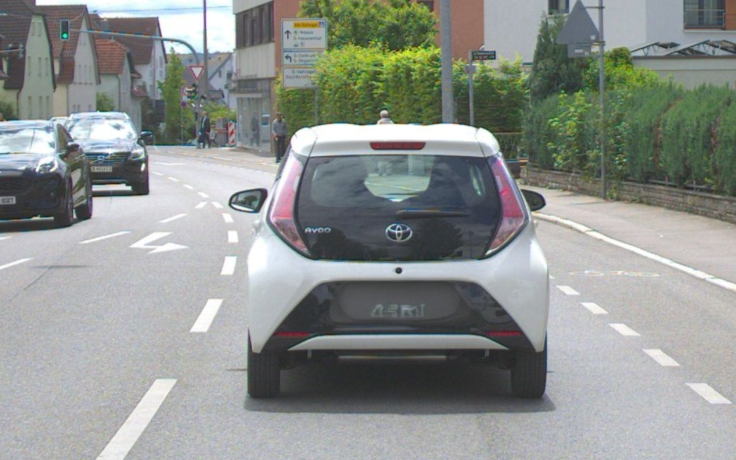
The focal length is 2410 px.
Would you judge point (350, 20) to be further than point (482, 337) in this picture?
Yes

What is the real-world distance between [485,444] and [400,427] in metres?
0.71

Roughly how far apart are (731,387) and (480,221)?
7.71ft

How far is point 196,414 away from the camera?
12229 mm

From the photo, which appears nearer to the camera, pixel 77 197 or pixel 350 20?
pixel 77 197

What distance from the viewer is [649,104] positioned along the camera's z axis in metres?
40.3

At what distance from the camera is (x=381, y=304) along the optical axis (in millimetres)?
12123

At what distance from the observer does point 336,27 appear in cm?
7878

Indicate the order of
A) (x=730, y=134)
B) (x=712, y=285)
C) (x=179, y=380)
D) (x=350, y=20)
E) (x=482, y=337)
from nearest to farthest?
(x=482, y=337) → (x=179, y=380) → (x=712, y=285) → (x=730, y=134) → (x=350, y=20)

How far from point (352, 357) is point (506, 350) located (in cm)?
77

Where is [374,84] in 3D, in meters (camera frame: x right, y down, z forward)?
(0.20, -4.31, 71.66)

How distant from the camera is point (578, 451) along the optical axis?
1078 centimetres

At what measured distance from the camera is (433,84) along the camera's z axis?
208 ft

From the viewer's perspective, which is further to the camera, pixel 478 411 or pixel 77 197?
pixel 77 197

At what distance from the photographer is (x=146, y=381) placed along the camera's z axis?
1367 centimetres

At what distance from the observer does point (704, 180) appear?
35334 mm

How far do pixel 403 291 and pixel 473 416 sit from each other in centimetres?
74

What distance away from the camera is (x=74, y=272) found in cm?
2298

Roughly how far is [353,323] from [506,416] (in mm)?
905

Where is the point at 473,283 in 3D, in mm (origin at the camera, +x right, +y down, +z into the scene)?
(529, 268, 12096)

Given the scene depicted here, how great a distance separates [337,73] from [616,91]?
112ft

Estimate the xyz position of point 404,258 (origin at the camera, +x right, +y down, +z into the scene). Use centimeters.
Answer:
(19, 14, 1218)

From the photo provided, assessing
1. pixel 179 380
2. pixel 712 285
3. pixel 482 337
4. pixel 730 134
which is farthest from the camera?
pixel 730 134
